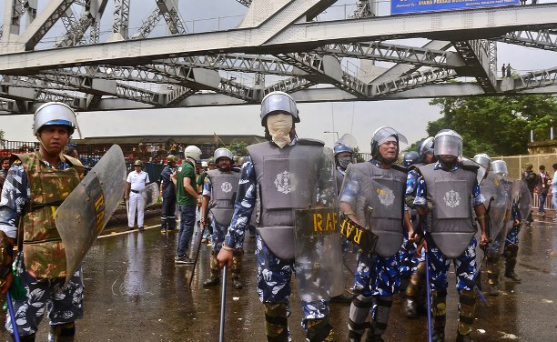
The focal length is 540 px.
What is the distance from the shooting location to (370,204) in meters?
4.78

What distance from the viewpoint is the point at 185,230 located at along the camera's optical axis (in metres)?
9.26

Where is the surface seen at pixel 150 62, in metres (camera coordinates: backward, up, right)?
(-22.43, 4.60, -5.41)

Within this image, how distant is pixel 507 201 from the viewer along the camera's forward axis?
6.77m

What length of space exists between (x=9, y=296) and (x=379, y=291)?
293 centimetres

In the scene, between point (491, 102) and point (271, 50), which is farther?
point (491, 102)

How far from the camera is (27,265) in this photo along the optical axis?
11.1 feet

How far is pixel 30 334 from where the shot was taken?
11.3 ft

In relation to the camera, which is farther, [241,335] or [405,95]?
[405,95]

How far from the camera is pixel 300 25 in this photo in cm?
1871

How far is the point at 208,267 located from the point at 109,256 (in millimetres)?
2013

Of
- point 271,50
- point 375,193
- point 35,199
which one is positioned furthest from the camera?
point 271,50

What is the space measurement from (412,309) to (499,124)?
150 feet

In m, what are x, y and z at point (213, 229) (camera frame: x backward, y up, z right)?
(-7.67, -0.84, -0.93)

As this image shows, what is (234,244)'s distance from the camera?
3903 millimetres

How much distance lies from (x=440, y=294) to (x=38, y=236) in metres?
3.40

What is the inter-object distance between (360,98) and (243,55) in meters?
8.70

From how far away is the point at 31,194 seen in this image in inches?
135

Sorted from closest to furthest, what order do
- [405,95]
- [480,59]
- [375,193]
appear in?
[375,193], [480,59], [405,95]

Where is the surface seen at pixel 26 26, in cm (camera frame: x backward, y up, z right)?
(-2560, 701, -1224)

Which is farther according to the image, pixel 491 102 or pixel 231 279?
pixel 491 102

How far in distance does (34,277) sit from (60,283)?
17 cm

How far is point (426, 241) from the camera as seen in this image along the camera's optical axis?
4973 mm
